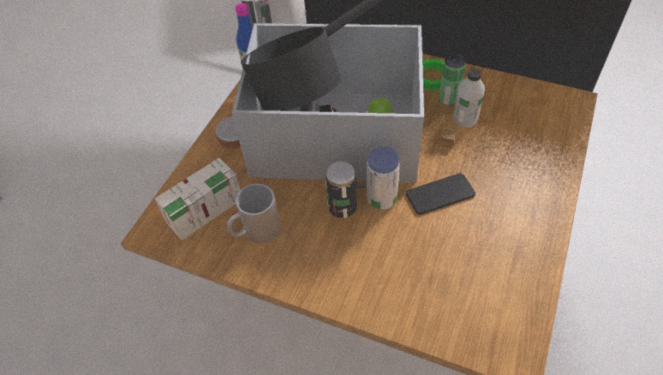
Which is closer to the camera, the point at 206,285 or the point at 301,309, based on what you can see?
the point at 301,309

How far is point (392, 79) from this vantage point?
4.866ft

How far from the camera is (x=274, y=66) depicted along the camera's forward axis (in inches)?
46.72

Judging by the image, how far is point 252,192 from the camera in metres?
1.239

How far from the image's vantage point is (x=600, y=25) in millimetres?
1546

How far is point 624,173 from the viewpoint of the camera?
2310mm

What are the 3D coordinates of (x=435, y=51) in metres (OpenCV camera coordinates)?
(0.332, -0.434, 1.830)

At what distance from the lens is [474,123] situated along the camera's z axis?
1441 millimetres

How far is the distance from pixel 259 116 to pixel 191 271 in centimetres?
37.0

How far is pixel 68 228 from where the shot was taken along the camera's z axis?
2275mm

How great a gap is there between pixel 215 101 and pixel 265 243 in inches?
61.16

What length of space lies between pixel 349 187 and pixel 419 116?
20.6cm

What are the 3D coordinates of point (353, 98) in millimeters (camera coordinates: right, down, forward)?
(58, -235, 1522)

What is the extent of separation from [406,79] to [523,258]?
21.71 inches

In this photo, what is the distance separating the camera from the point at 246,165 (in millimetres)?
1345

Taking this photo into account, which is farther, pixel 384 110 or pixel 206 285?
pixel 206 285

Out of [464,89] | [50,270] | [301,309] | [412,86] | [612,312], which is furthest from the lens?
[50,270]
